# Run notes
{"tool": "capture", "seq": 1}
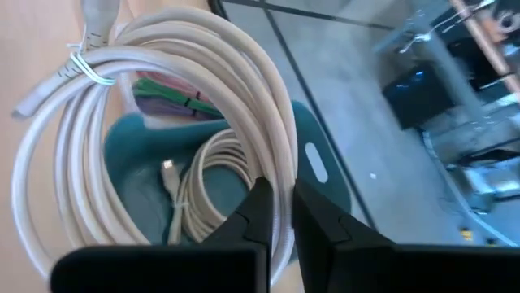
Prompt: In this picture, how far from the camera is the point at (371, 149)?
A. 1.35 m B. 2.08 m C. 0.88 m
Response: B

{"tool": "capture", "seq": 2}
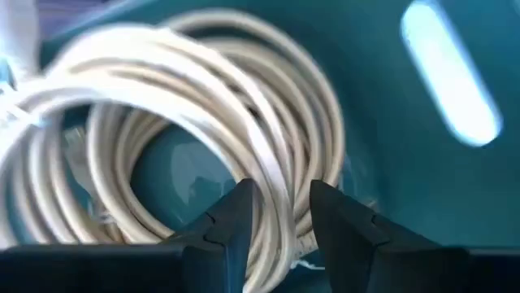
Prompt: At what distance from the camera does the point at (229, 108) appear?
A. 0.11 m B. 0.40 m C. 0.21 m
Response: A

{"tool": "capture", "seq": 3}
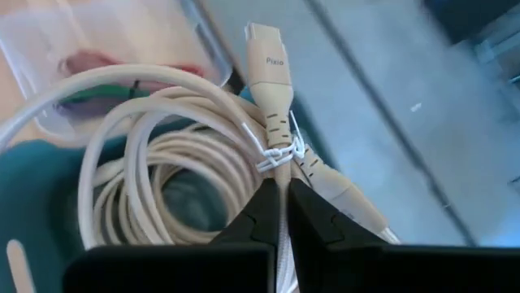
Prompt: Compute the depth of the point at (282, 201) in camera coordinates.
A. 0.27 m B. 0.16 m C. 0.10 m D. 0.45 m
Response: C

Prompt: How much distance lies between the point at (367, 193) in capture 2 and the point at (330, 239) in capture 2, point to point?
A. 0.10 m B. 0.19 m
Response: A

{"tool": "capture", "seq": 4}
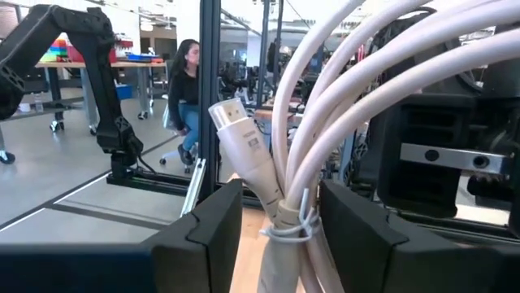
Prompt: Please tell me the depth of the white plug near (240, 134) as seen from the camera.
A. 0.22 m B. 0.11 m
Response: B

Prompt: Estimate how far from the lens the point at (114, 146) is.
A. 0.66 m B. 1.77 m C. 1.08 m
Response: A

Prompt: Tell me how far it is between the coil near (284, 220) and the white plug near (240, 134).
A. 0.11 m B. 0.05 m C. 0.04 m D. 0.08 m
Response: C

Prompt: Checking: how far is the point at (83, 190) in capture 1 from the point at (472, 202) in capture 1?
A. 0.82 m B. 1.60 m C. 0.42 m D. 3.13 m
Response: D

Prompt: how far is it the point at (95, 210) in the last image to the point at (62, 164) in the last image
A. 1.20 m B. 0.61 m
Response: A

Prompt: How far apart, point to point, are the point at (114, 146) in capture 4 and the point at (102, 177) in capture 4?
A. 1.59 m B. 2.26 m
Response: B

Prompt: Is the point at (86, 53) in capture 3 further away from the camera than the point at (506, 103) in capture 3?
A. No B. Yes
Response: A

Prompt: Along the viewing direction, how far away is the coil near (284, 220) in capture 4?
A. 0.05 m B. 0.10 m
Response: B

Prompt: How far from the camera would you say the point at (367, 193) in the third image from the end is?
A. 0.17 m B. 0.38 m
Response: A

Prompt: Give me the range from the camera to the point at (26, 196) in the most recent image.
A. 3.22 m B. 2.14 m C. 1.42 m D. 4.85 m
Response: B

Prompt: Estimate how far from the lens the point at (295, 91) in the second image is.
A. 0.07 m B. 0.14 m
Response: B

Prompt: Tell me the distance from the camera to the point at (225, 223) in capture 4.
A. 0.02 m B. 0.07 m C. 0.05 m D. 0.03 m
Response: B

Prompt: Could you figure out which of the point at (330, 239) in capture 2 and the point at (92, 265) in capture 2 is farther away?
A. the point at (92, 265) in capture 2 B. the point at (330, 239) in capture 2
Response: B

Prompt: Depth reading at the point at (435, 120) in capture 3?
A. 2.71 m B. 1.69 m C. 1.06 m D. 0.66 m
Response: B

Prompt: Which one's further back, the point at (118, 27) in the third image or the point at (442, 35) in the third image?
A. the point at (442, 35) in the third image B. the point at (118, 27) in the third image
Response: A

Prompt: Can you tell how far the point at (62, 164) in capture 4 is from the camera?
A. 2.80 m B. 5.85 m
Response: A

